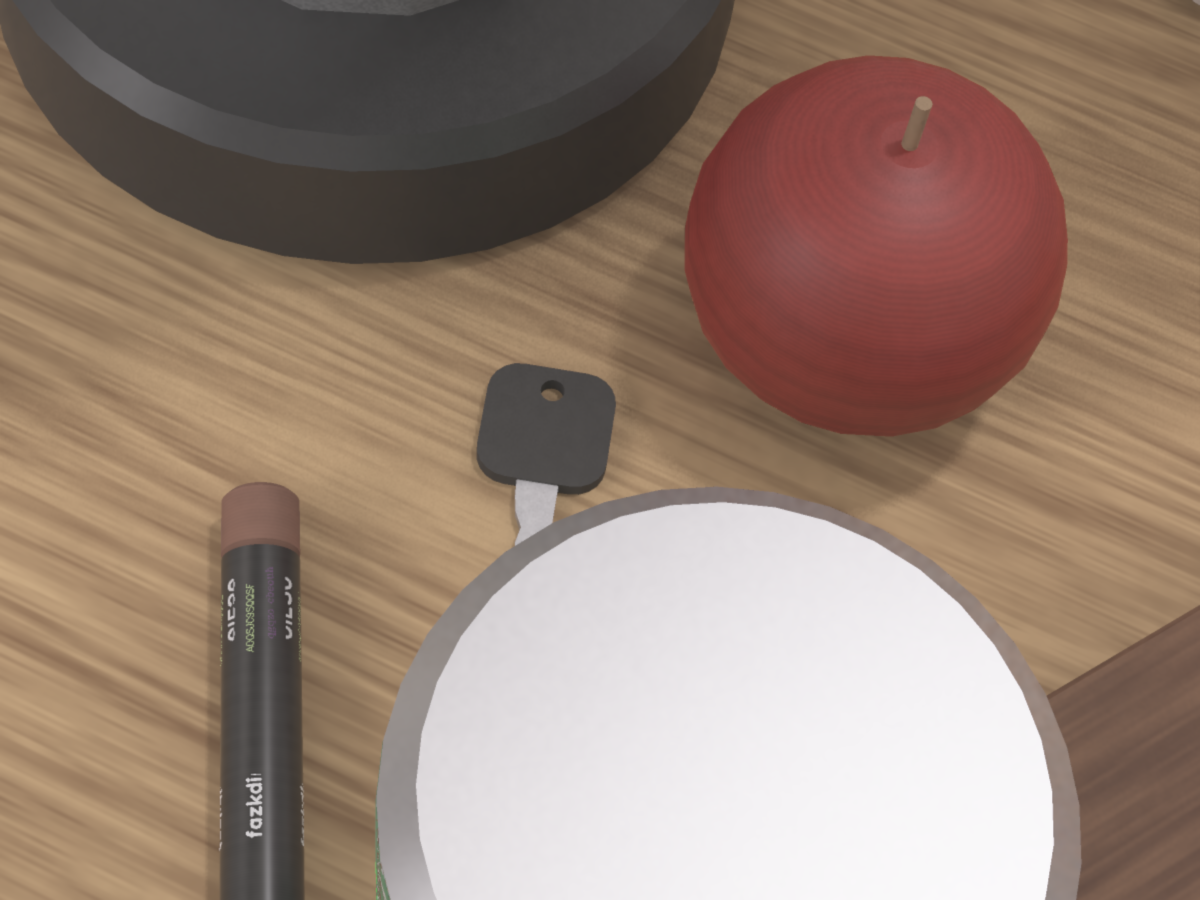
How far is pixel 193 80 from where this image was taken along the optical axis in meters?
0.36

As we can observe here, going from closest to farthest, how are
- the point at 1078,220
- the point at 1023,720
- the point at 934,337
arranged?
the point at 1023,720, the point at 934,337, the point at 1078,220

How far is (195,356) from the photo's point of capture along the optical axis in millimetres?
380

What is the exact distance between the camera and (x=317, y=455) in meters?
0.37

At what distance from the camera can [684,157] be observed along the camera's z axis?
1.337 feet

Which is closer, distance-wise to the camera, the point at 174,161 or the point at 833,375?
the point at 833,375

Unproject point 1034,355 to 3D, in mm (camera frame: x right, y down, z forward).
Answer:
(75, -16, 394)

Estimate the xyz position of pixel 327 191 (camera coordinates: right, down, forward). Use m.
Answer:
(-0.044, -0.042, 0.368)

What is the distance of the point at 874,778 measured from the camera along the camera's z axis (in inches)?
9.32

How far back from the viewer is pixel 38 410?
37.3 centimetres

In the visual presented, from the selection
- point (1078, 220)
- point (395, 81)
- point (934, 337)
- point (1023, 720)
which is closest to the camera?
point (1023, 720)

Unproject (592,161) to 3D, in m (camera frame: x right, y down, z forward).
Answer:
(-0.001, -0.048, 0.383)

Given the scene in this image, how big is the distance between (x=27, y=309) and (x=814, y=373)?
13.3 centimetres

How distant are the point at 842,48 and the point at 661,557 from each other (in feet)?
0.65

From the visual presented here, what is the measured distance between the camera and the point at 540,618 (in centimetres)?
24.2

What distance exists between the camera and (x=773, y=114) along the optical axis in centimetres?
35.2

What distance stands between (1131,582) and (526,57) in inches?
5.15

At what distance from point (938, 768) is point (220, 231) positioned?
7.48 inches

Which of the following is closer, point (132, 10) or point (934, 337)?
point (934, 337)

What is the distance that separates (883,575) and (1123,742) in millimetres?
101

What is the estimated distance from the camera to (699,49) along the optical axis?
38.7 centimetres

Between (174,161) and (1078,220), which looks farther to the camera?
(1078,220)

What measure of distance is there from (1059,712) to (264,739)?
0.12 m
